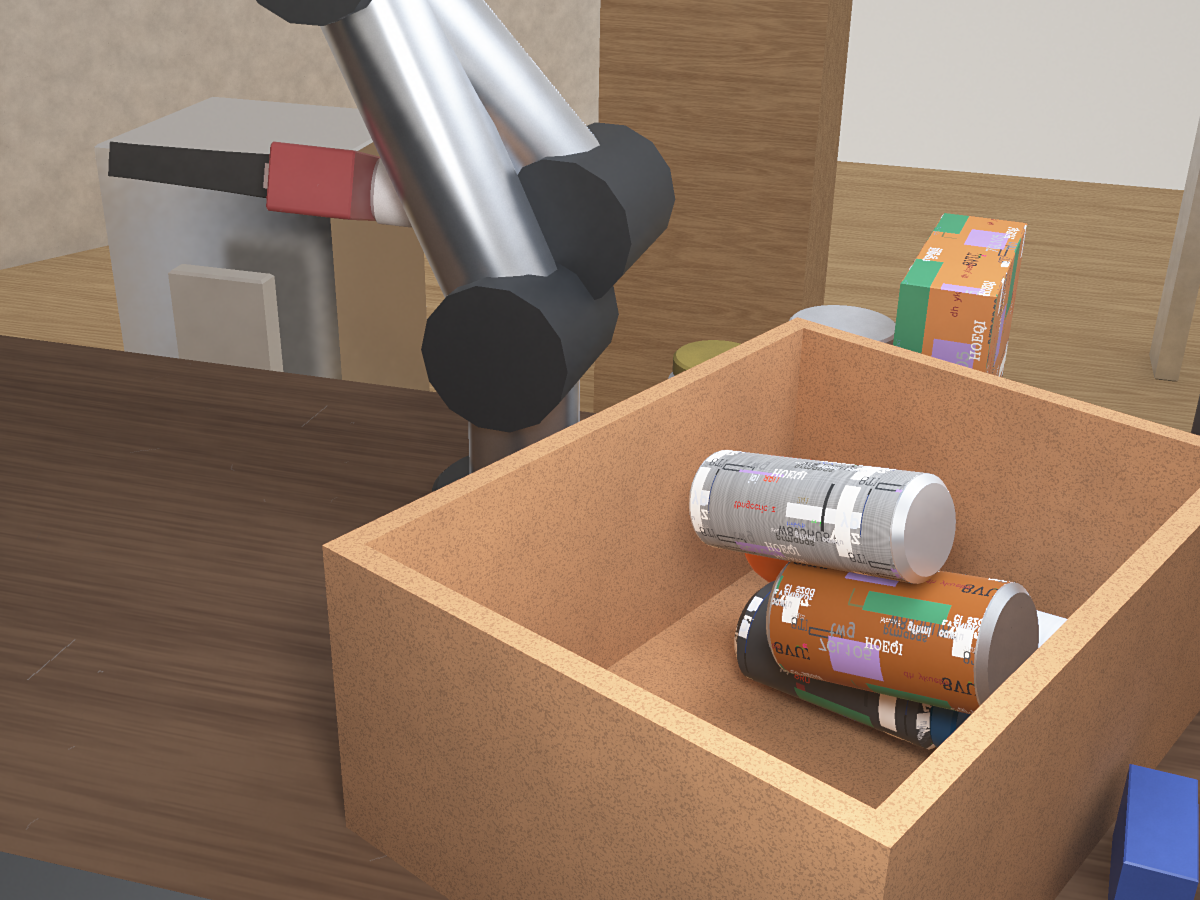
### In this picture, how far from the camera is the spot at pixel <853, 781>? Answer in a sentence.
The distance from the camera to the spot at pixel <853, 781> is 75.2 cm.

### Is the block @ <1155, 838> more distant from the camera than 31 cm?
Yes

### how far away is the block @ <1155, 838> from the can @ <902, 633>
Answer in a sentence.
The distance from the can @ <902, 633> to the block @ <1155, 838> is 15.1 cm.

